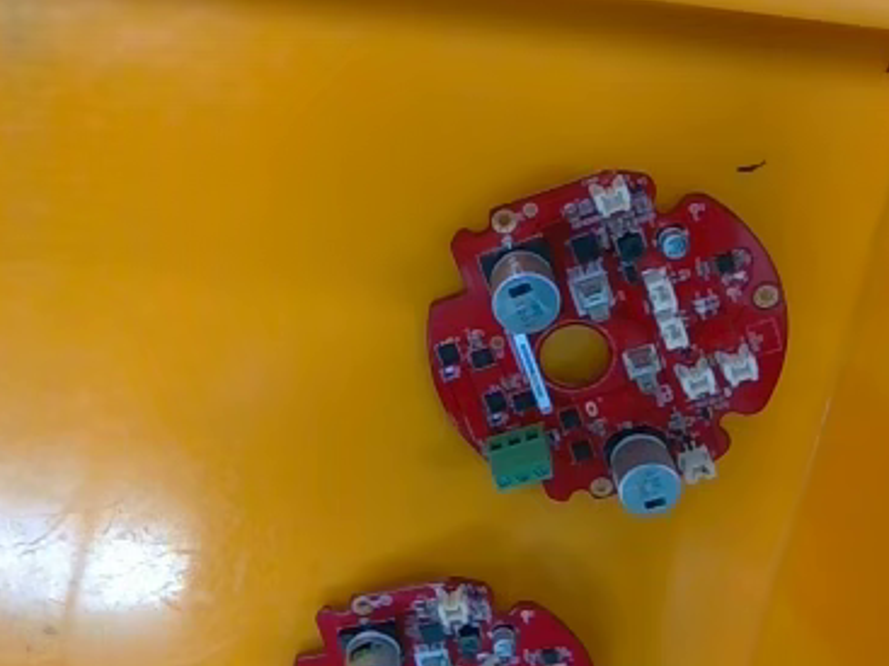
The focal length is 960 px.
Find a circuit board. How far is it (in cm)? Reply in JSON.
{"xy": [691, 316], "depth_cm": 24.0}
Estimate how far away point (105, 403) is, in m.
0.25
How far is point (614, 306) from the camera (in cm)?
24.0
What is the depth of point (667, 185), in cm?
24.2
